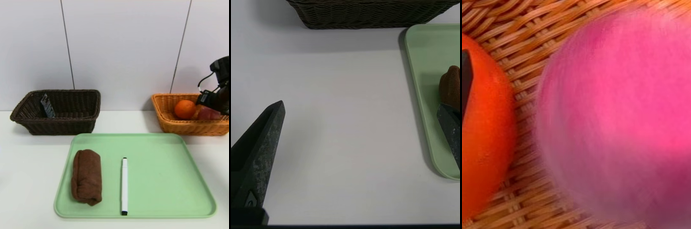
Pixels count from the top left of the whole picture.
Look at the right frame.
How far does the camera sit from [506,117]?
15.1cm

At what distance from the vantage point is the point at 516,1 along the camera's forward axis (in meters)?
0.18

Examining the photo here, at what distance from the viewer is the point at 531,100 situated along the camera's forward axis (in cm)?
18.5

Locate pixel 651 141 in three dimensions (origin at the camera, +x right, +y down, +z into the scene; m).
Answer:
(0.021, 0.007, 0.120)

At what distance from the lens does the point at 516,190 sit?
18.8 centimetres

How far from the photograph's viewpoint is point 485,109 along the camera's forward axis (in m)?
0.14

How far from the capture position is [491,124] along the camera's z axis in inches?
5.61

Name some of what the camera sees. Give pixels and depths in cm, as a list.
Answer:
- blurred pink fruit (646, 125): 12.0 cm

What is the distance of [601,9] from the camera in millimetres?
178

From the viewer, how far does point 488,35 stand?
0.18 meters
